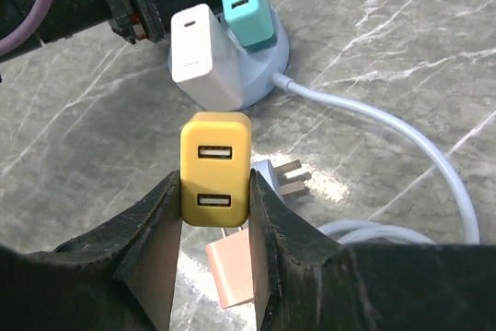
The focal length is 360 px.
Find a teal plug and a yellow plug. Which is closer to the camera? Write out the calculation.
Teal plug: at (246, 5), depth ≈ 24.2 cm
Yellow plug: at (215, 138), depth ≈ 13.0 cm
Depths: 13.0 < 24.2
Answer: yellow plug
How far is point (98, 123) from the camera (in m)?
0.36
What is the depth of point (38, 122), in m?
0.40
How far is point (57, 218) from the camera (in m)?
0.34
